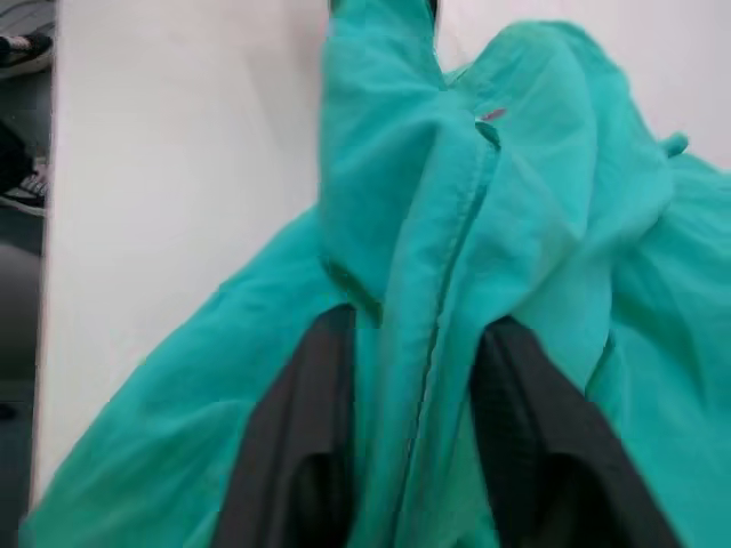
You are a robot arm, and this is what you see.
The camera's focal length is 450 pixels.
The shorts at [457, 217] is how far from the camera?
3.4 in
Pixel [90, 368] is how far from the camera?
5.5 in
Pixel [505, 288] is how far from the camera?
3.3 in
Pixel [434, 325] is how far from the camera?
3.1 in
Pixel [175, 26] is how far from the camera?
9.0 in
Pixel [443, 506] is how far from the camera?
3.0 in
